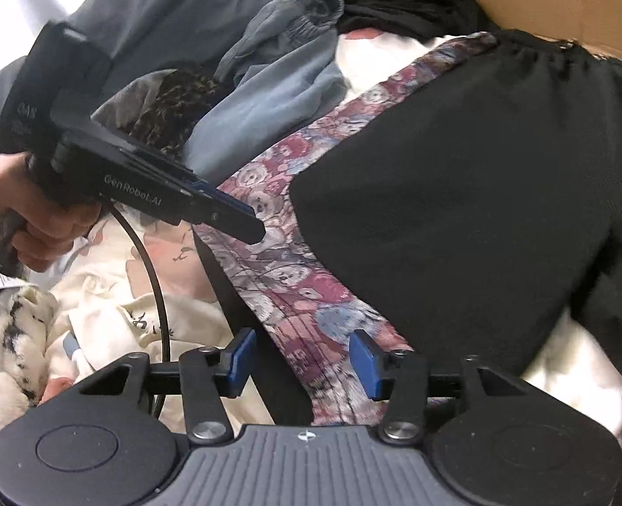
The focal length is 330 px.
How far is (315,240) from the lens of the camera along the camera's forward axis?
257 mm

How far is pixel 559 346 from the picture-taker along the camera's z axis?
13.4cm

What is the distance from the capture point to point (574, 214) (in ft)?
0.540

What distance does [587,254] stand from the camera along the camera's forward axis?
143mm

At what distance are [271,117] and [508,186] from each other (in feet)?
0.972

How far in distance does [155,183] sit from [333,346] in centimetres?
13.5

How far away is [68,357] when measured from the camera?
0.289 meters

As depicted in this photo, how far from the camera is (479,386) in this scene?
0.225 feet

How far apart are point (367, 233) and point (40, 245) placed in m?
0.229

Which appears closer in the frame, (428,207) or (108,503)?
(108,503)

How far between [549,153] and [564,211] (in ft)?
0.220

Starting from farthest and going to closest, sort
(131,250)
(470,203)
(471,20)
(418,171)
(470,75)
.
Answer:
(471,20) > (131,250) > (470,75) > (418,171) > (470,203)

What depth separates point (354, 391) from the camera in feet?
0.528

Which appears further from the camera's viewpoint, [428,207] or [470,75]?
[470,75]

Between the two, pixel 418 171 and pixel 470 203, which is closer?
pixel 470 203

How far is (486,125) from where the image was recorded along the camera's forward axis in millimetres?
252

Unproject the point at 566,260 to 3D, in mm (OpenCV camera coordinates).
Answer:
(148, 3, 147)

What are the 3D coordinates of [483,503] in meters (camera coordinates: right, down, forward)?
(0.027, 0.039, 0.035)

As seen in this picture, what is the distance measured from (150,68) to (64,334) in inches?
19.46

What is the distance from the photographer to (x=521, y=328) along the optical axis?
141mm

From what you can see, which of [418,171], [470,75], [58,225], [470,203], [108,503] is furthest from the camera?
[470,75]

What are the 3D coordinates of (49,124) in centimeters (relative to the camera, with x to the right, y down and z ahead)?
(-13.8, -6.9, 12.2)

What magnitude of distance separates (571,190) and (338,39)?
456mm
